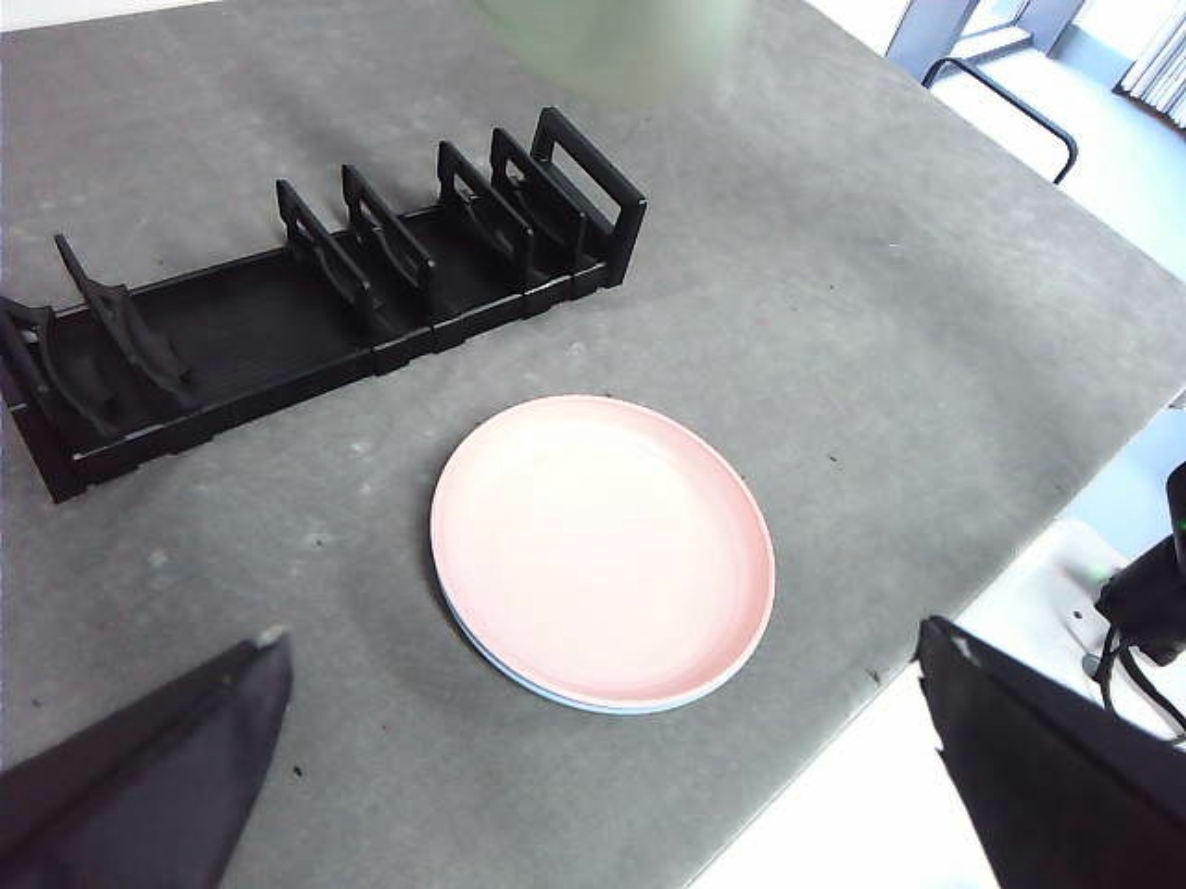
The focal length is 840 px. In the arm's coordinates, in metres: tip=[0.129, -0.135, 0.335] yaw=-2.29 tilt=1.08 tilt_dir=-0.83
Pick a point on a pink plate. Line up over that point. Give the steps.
Pink plate: at (603, 545)
Going straight down, the gripper lands: below the picture
Error right in the picture ≈ 0.058 m
Error up in the picture ≈ 0.226 m
Picture right, in the arm's axes = (cos(yaw), sin(yaw)) = (cos(-2.29), sin(-2.29)) = (-0.659, -0.752)
Picture up, in the arm's axes = (-sin(yaw), cos(yaw)) = (0.752, -0.659)
Move = error right × picture right + error up × picture up = 0.058 × (-0.659, -0.752) + 0.226 × (0.752, -0.659) = (0.132, -0.193) m
Goal = tip + move = (0.129, -0.135) + (0.132, -0.193) = (0.261, -0.328) m
Length of the move = √(0.132² + (-0.193)²) = 0.234 m
Lined up before moving (within 0.02 m)? 0.234 ≥ 0.02, so no
